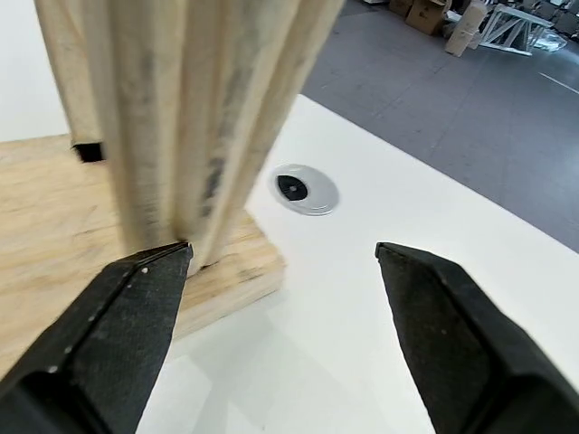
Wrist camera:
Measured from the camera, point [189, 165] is 3 inches away.
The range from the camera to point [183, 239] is 4 inches.
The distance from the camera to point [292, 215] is 8 inches.
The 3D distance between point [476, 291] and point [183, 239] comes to 4 inches.
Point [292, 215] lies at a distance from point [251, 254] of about 3 inches.
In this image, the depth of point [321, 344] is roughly 6 inches.
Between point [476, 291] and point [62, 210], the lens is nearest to point [476, 291].
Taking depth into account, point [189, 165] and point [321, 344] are 5 inches apart.
